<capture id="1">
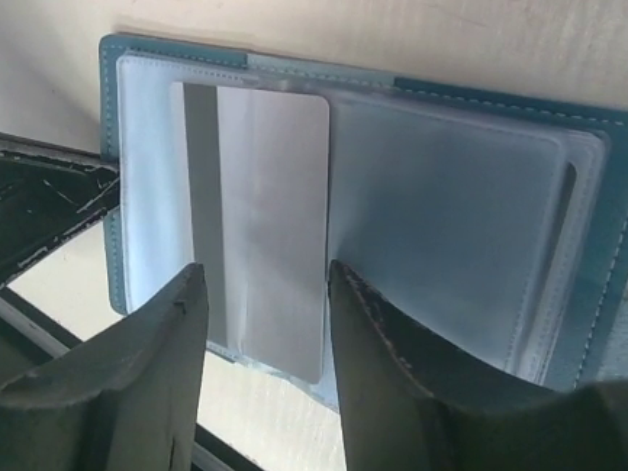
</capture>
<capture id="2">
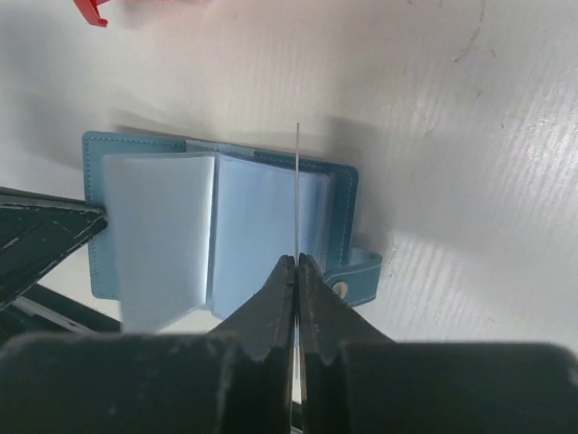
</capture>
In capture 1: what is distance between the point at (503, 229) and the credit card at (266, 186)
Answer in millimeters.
68 mm.
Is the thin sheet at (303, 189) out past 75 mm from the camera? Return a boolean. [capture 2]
True
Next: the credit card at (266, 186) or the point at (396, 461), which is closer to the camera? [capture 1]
The point at (396, 461).
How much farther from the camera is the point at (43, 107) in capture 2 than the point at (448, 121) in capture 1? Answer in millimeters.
146 mm.
